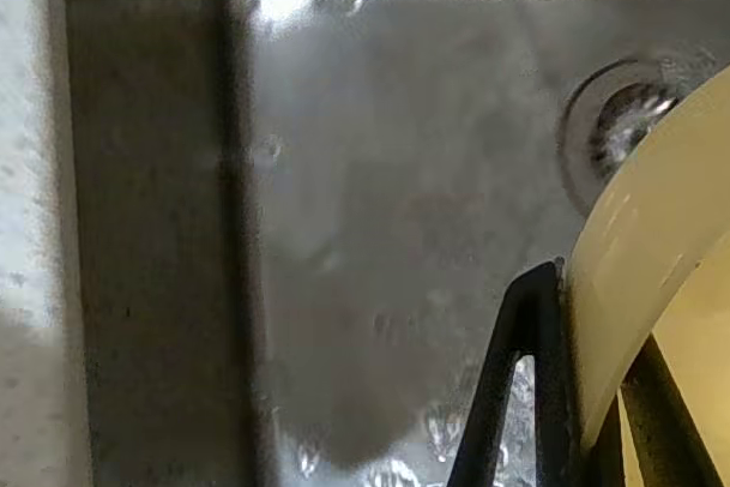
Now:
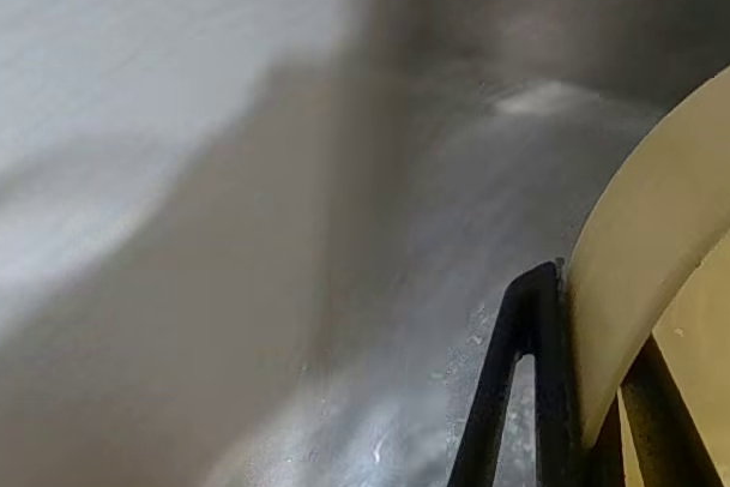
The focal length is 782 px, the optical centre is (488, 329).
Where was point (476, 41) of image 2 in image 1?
out of view
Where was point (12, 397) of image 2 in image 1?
out of view
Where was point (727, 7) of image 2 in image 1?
out of view
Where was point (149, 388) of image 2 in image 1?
out of view
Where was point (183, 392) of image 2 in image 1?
out of view
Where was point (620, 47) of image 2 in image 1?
out of view
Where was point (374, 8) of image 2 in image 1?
out of view
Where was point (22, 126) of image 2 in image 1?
out of view
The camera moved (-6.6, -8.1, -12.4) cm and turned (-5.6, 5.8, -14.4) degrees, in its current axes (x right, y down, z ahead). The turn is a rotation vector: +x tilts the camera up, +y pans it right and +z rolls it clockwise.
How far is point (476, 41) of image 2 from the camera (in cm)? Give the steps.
Same point in image 1: out of view, so can't triangulate
Estimated depth ~ 31.9 cm
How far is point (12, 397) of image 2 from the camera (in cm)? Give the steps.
Same point in image 1: out of view, so can't triangulate
Estimated depth ~ 27.1 cm
